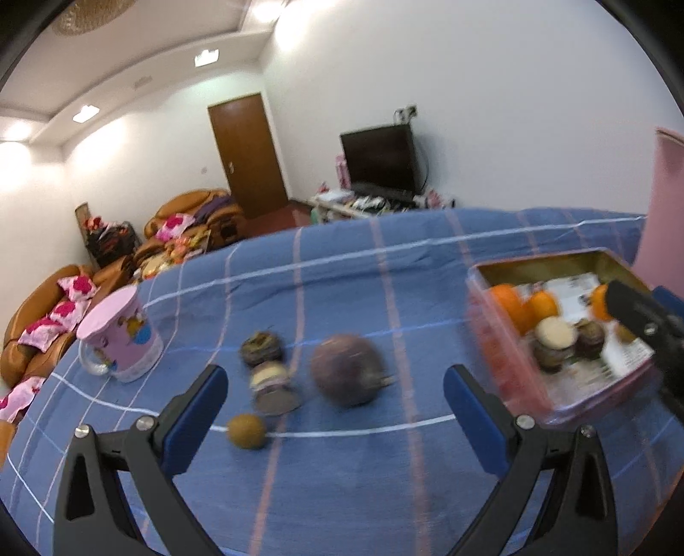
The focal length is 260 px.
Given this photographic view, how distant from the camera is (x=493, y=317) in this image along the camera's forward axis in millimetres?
158

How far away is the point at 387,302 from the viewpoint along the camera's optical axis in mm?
251

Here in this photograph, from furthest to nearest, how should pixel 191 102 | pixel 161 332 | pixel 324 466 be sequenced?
pixel 191 102
pixel 161 332
pixel 324 466

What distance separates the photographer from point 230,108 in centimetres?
315.5

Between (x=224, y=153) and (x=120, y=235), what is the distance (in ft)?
6.602

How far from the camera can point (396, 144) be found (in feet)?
4.414

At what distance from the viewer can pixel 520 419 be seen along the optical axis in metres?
0.061

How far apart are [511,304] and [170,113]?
4611 millimetres

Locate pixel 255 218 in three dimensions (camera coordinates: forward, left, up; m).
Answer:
(4.087, 1.302, 1.231)

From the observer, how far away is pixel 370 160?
1.642 m

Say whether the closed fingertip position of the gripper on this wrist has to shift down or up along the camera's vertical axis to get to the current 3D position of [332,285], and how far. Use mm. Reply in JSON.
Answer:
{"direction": "up", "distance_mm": 42}

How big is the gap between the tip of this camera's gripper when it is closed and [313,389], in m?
0.075

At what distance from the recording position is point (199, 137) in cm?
314.4

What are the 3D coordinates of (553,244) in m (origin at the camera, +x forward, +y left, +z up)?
(0.222, -0.256, 0.056)

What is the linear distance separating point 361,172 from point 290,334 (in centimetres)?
184.1

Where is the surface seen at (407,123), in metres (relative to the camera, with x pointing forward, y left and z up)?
(1.215, -0.415, 0.956)

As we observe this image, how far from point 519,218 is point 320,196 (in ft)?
6.658

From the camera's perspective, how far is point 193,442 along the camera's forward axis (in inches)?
2.77

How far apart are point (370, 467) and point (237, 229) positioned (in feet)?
10.714

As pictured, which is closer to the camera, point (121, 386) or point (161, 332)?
point (121, 386)

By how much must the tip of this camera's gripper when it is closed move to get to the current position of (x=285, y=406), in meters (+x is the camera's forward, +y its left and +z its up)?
(0.042, 0.034, -0.047)

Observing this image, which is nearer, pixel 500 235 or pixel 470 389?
pixel 470 389

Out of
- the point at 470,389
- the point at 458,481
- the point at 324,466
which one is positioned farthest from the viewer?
the point at 324,466

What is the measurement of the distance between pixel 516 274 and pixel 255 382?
248 millimetres

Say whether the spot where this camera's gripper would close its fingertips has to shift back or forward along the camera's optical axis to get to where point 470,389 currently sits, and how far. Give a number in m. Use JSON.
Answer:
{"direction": "back", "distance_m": 0.048}

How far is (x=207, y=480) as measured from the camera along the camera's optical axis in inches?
5.19

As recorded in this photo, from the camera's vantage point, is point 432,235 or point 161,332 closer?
point 432,235
